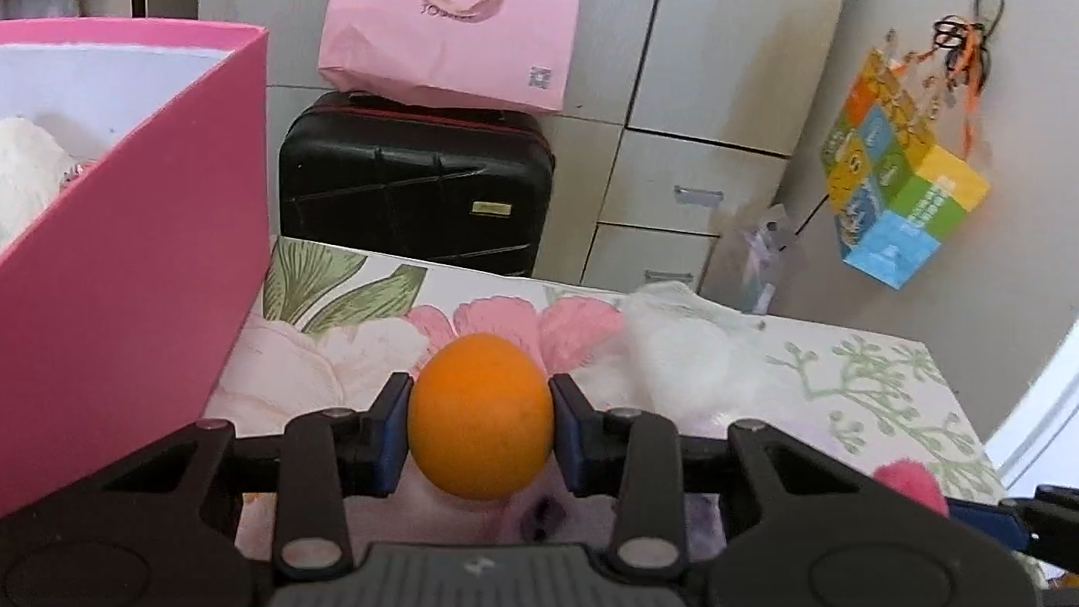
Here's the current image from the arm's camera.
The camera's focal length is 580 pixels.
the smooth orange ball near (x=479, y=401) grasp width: 3.4 cm.
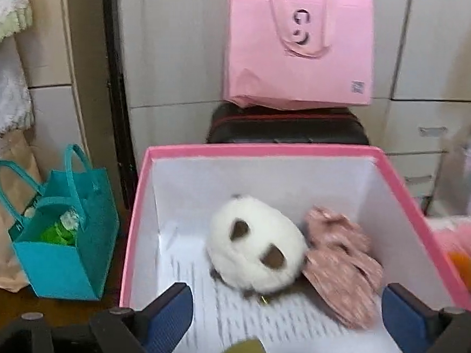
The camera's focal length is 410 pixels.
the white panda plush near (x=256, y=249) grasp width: 8.0 cm.
